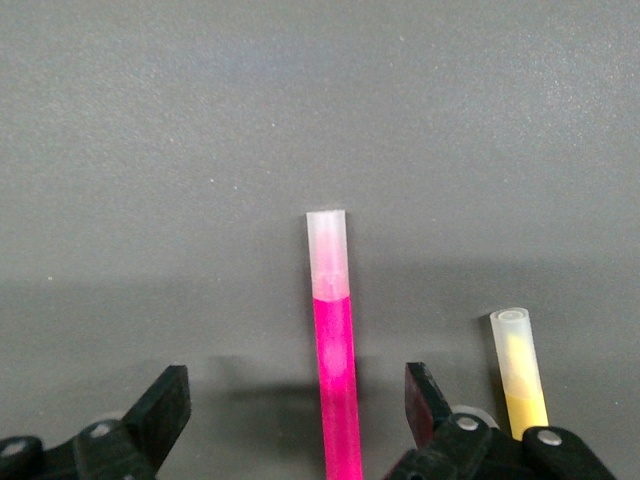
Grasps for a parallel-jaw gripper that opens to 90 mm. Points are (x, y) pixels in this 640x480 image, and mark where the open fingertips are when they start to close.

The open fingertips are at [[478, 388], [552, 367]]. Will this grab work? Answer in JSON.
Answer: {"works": true}

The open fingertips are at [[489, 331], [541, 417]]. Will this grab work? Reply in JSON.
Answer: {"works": false, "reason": "slips"}

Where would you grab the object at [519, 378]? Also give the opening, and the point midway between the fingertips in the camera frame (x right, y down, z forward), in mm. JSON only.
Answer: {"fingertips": [[471, 374], [555, 355]], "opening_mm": 37, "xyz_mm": [82, 52, 166]}

